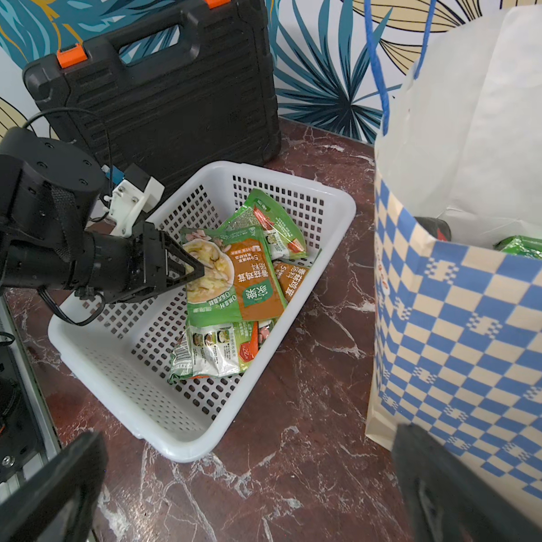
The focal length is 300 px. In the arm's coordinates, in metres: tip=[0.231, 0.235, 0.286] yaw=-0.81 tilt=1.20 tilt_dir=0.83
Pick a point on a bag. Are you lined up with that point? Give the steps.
Bag: at (534, 356)
Where the gripper would land if lowered straight down: (299, 522)
Error right in the image ≈ 0.122 m
Error up in the image ≈ 0.038 m
Image right, in the arm's axes = (cos(yaw), sin(yaw)) = (cos(-0.81), sin(-0.81)) = (0.689, -0.724)
Image up, in the arm's axes = (-sin(yaw), cos(yaw)) = (0.724, 0.689)
Move = error right × image right + error up × image up = 0.122 × (0.689, -0.724) + 0.038 × (0.724, 0.689) = (0.112, -0.062) m
Target = tip + move = (0.231, 0.235) + (0.112, -0.062) = (0.343, 0.173) m
Length of the move = √(0.112² + (-0.062)²) = 0.128 m
Lined up (within 0.02 m)? 0.128 ≥ 0.02, so no
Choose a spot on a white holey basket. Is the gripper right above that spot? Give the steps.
White holey basket: at (188, 437)
Where the gripper would land if lowered straight down: (299, 522)
Error right in the image ≈ -0.094 m
Error up in the image ≈ 0.054 m
Image right, in the arm's axes = (cos(yaw), sin(yaw)) = (cos(-0.81), sin(-0.81)) = (0.689, -0.724)
Image up, in the arm's axes = (-sin(yaw), cos(yaw)) = (0.724, 0.689)
Move = error right × image right + error up × image up = -0.094 × (0.689, -0.724) + 0.054 × (0.724, 0.689) = (-0.026, 0.105) m
Target = tip + move = (0.231, 0.235) + (-0.026, 0.105) = (0.205, 0.340) m
Length of the move = √((-0.026)² + 0.105²) = 0.108 m
Lined up (within 0.02 m)? 0.108 ≥ 0.02, so no
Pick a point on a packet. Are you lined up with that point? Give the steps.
Packet: at (260, 211)
Where the gripper would land if lowered straight down: (299, 522)
Error right in the image ≈ -0.020 m
Error up in the image ≈ 0.369 m
Image right, in the arm's axes = (cos(yaw), sin(yaw)) = (cos(-0.81), sin(-0.81)) = (0.689, -0.724)
Image up, in the arm's axes = (-sin(yaw), cos(yaw)) = (0.724, 0.689)
Move = error right × image right + error up × image up = -0.020 × (0.689, -0.724) + 0.369 × (0.724, 0.689) = (0.253, 0.269) m
Target = tip + move = (0.231, 0.235) + (0.253, 0.269) = (0.484, 0.504) m
Length of the move = √(0.253² + 0.269²) = 0.369 m
Lined up (within 0.02 m)? 0.369 ≥ 0.02, so no
